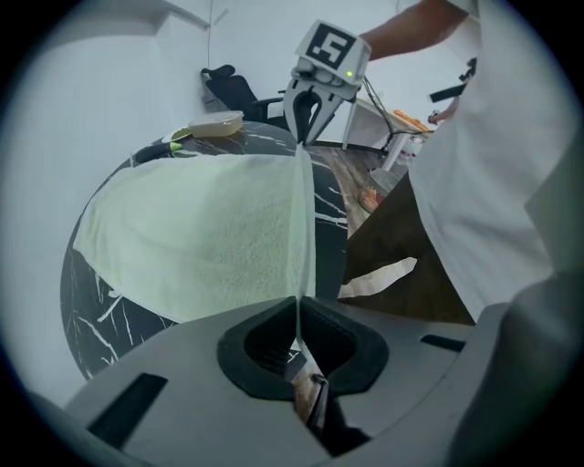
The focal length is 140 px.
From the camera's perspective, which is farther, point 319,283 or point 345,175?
point 345,175

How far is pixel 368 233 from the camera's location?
35.3 centimetres

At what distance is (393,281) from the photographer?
868 millimetres

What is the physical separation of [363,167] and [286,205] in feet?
6.084

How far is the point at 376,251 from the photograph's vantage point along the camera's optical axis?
338 mm

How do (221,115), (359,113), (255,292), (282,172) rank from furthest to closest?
(359,113) → (221,115) → (282,172) → (255,292)

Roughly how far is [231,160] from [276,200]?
0.493 feet

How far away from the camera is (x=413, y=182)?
0.197 m

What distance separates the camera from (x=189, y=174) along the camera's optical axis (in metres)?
0.219

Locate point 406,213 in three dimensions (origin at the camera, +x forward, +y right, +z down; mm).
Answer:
(217, 210, -34)

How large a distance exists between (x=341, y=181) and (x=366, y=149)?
3.536 feet

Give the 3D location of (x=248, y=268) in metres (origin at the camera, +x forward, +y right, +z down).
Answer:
(0.145, -0.051, 0.041)

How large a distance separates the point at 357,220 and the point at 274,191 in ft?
3.508

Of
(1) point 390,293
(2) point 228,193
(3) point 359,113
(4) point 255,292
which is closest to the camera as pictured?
(4) point 255,292

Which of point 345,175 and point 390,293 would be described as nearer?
point 390,293

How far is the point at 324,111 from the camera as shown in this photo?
0.581ft

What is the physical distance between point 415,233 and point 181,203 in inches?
15.73

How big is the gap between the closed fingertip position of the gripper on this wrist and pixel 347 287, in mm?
848

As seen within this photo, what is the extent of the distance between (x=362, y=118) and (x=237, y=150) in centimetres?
205.5

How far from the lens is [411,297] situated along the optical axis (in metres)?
0.186

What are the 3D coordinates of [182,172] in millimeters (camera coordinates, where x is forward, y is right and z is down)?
(220, -229, -121)

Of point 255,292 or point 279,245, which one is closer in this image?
point 255,292

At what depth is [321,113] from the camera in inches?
7.08

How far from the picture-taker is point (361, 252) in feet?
1.325

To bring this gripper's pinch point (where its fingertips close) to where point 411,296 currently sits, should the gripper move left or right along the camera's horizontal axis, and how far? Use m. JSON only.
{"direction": "right", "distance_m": 0.197}

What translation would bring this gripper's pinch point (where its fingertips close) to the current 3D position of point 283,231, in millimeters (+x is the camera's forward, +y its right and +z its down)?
(63, -23, -54)

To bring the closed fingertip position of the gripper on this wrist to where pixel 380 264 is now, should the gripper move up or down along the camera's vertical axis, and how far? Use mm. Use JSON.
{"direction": "down", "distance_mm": 46}
